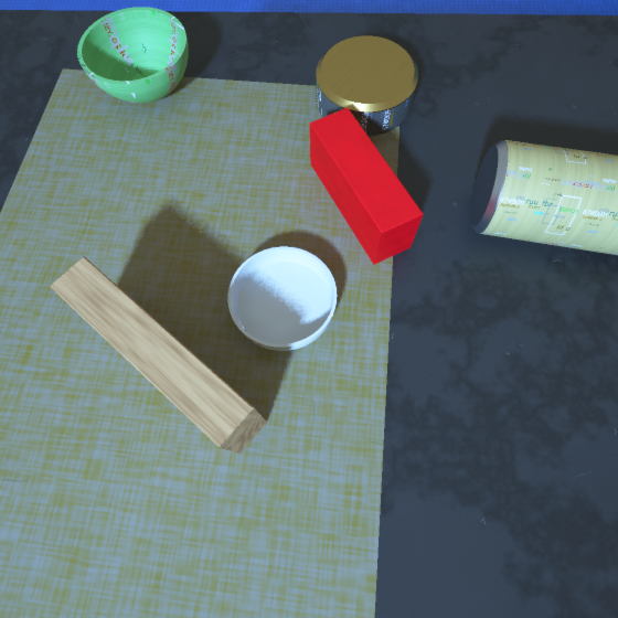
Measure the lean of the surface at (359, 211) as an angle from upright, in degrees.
0

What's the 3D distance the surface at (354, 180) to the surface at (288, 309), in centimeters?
10.3

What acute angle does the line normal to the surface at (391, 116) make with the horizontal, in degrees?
0

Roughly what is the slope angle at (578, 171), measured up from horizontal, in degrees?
6

